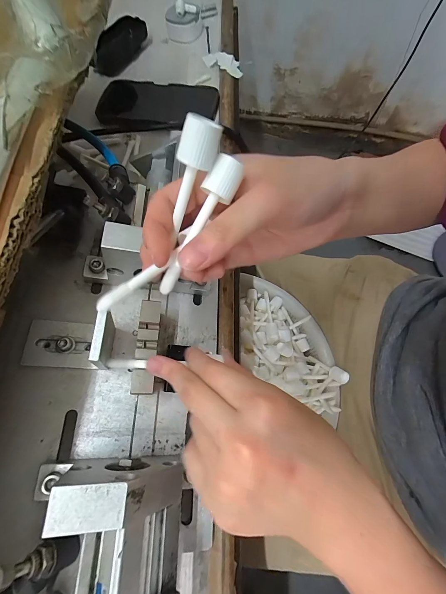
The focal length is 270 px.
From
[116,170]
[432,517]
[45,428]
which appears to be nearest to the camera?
[45,428]

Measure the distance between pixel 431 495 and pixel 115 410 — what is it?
328 millimetres

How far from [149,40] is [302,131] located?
1.11m

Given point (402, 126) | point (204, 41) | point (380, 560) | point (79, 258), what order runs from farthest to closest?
1. point (402, 126)
2. point (204, 41)
3. point (79, 258)
4. point (380, 560)

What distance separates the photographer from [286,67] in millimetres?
1120

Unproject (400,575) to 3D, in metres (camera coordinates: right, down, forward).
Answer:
(0.090, 0.141, 0.137)

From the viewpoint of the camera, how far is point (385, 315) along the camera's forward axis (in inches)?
14.45

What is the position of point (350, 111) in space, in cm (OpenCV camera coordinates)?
(55.2, -80.2, 117.1)

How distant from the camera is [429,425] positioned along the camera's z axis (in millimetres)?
271

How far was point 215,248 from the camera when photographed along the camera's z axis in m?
0.14

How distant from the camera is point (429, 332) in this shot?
0.30m

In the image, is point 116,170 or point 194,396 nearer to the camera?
point 194,396

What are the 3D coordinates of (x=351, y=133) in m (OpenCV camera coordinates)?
(0.601, -0.769, 1.267)

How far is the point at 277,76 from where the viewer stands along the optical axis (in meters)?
1.15

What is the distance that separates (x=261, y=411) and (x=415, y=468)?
276 millimetres

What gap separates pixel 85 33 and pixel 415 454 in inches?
19.21

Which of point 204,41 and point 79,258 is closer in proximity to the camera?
point 79,258

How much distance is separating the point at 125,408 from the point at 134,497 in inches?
3.02

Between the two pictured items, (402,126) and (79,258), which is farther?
(402,126)

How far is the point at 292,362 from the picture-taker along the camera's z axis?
42.5cm

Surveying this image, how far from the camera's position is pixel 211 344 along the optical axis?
24.9cm

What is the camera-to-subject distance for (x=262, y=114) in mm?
1345

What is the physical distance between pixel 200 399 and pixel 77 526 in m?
0.08
